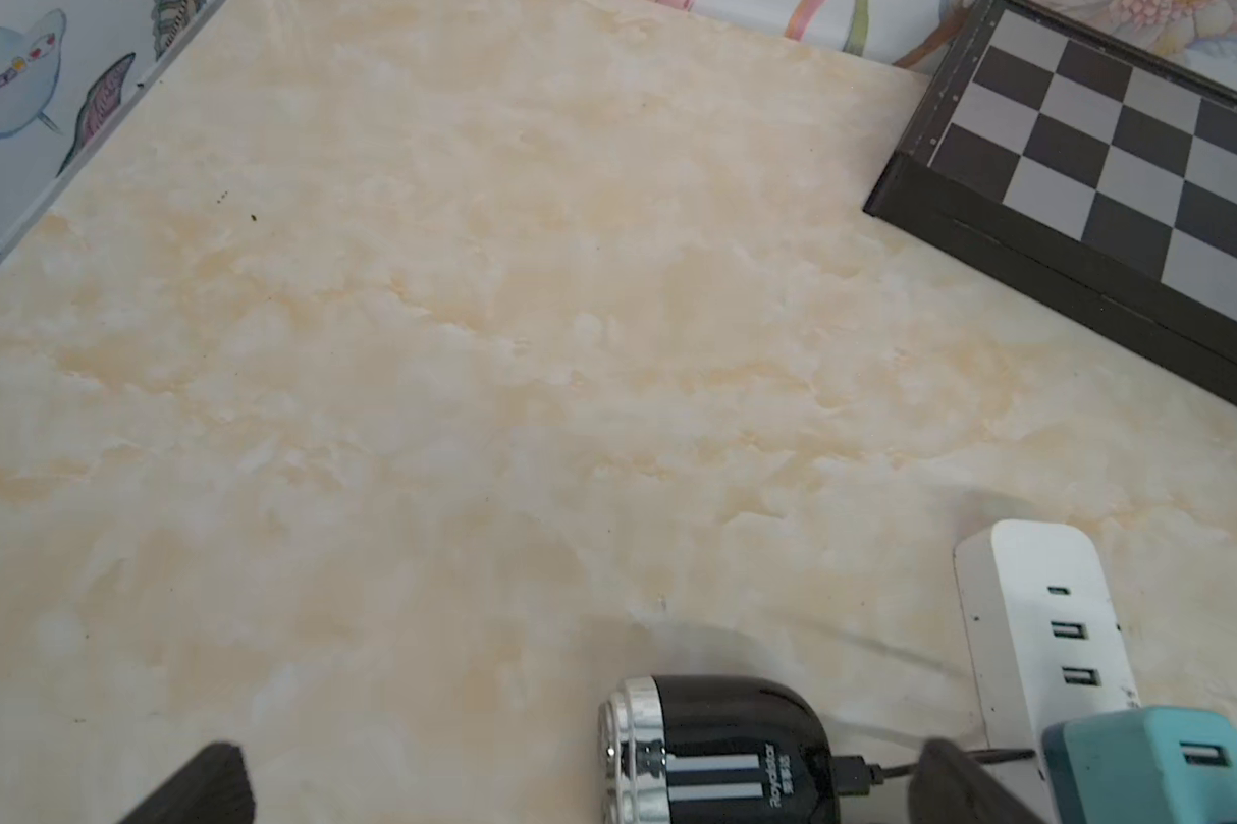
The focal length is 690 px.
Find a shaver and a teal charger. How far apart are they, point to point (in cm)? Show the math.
Shaver: pixel (724, 819), depth ≈ 19.4 cm
Teal charger: pixel (1152, 776), depth ≈ 17.5 cm
Gap in the image plane ≈ 10.8 cm
Depth gap = 19.4 − 17.5 = 1.9 cm
Distance = √(gap in the image plane² + depth gap²) = √(10.8² + 1.9²) = 11.0 cm
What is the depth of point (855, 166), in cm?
36.7
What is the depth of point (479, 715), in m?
0.230
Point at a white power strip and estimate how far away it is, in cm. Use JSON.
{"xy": [1051, 657], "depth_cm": 22.9}
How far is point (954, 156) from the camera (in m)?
0.322
